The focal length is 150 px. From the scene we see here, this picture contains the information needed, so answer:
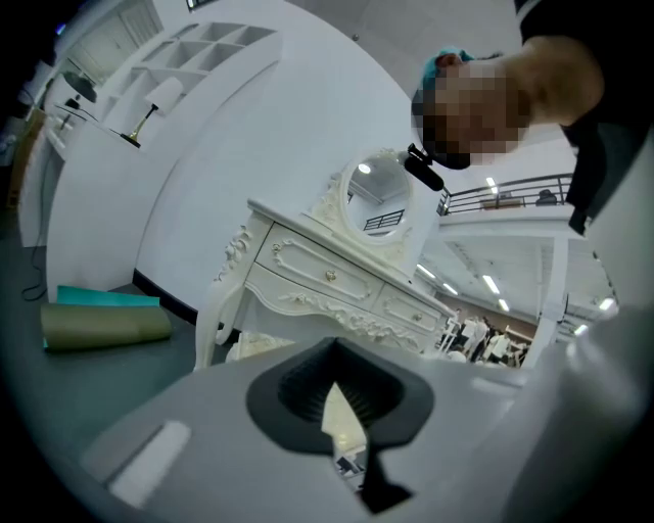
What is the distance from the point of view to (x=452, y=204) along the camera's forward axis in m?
2.967

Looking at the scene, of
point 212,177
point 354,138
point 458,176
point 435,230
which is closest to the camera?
point 212,177

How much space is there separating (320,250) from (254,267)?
18.1 centimetres

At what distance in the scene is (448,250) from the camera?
3262mm

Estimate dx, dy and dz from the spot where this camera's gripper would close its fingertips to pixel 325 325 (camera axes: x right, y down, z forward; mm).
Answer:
(-33, 326, 793)

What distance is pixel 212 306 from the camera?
350mm

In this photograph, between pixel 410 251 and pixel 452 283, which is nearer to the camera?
pixel 410 251

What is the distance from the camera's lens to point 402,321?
0.534 metres

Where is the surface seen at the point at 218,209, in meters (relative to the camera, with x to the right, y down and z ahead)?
(-0.572, -0.275, 0.669)

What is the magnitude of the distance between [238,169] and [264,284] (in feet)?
2.246

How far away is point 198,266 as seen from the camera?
0.680 m

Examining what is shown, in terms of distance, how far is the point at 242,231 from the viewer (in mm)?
362

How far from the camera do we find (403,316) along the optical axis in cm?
53.3

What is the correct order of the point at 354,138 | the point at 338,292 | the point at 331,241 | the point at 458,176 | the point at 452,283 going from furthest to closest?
1. the point at 452,283
2. the point at 458,176
3. the point at 354,138
4. the point at 338,292
5. the point at 331,241

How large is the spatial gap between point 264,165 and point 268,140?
0.523 ft

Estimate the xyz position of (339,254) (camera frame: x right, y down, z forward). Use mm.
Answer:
(28, -24, 424)

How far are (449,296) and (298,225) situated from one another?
23.935 ft

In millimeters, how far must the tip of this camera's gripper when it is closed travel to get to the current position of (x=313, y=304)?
329

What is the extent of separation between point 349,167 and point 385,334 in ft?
2.828

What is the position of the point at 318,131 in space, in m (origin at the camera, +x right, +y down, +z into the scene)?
(-0.066, -0.773, 0.737)

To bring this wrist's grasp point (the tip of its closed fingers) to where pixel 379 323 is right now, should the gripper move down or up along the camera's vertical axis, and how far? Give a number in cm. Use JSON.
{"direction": "down", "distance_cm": 16.0}

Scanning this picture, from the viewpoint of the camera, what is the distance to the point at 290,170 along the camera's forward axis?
0.737 m

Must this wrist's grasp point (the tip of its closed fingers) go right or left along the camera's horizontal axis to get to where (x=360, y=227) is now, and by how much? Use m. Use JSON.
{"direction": "right", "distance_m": 0.175}

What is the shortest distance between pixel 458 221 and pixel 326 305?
3366mm

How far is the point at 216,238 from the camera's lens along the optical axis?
68.8cm

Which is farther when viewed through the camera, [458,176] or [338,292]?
[458,176]

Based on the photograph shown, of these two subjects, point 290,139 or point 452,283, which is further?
point 452,283
